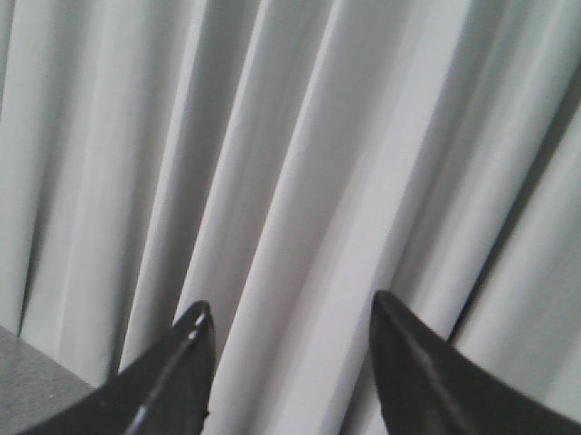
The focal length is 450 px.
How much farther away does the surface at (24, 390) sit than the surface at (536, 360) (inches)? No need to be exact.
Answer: 6 inches, approximately.
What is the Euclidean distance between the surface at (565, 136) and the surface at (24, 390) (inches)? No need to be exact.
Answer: approx 30 inches
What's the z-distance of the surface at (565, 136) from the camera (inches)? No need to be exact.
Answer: 18 inches.
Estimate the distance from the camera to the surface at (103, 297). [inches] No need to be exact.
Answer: Close to 27 inches.
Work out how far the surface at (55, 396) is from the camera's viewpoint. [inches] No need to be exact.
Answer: Depth: 26 inches.
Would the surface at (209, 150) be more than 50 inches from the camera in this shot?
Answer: No.
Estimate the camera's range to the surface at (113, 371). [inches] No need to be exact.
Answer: Its depth is about 28 inches.
